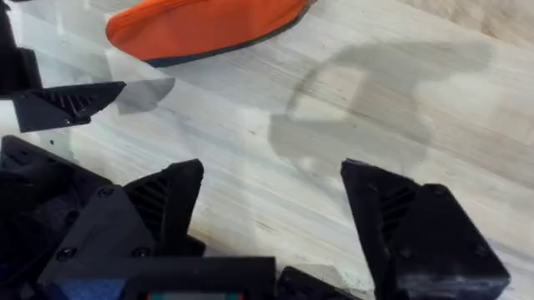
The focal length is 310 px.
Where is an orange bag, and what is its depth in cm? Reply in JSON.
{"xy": [169, 32], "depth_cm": 33.9}
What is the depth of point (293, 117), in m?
0.401
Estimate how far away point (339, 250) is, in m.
0.436
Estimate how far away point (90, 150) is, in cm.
48.1
